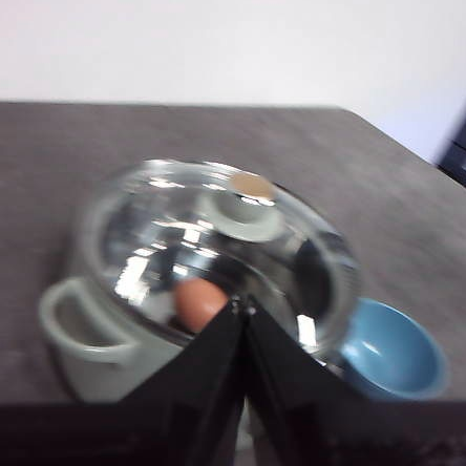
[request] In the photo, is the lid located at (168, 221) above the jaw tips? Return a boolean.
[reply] true
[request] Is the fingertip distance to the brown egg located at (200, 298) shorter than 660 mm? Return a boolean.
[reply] true
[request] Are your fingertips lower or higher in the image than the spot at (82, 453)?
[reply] higher
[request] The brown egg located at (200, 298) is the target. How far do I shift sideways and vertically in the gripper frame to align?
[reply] left 36 mm and down 137 mm
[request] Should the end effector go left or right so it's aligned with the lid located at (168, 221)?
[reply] left
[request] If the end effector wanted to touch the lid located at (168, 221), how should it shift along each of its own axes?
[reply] left 71 mm, down 94 mm and forward 310 mm
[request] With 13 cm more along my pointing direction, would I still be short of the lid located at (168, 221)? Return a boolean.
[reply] true
